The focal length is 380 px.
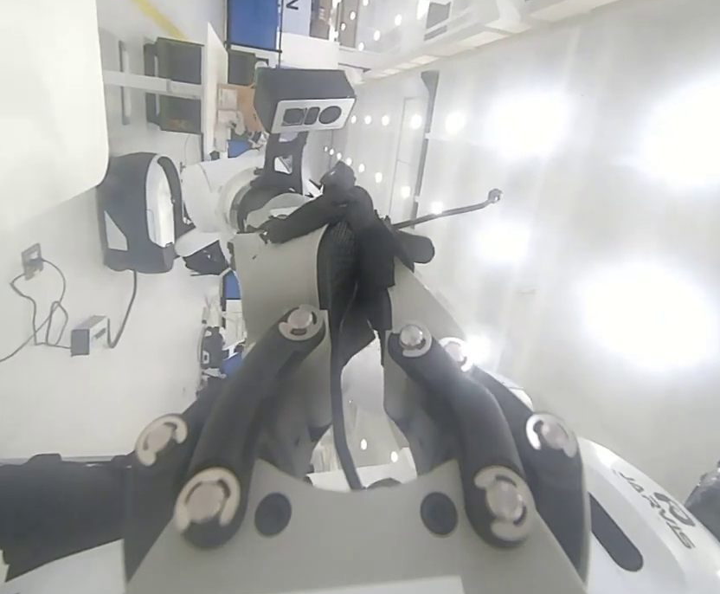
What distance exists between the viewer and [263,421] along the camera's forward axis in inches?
3.20

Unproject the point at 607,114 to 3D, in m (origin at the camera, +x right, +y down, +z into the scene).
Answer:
(2.887, -2.129, 4.156)

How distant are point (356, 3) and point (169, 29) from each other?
4181mm

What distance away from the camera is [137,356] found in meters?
2.89

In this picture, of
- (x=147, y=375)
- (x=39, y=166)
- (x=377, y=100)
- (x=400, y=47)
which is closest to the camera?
(x=39, y=166)

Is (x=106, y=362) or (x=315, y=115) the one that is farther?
(x=106, y=362)

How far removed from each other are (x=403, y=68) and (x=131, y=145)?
5487mm

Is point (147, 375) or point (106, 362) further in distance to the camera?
point (147, 375)

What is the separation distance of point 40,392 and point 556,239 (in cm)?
503.5

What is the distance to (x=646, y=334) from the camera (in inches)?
162.38

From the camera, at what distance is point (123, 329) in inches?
101.83

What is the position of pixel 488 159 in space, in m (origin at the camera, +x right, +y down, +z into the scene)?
(1.890, -2.034, 5.364)

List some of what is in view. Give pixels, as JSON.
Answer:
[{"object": "zip tie", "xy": [453, 209]}]

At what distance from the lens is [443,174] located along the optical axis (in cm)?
609.3

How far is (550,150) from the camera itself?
4.72 m

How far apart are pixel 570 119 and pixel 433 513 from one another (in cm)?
562.2

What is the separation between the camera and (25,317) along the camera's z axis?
5.140 ft

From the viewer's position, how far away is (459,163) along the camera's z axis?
5.81m
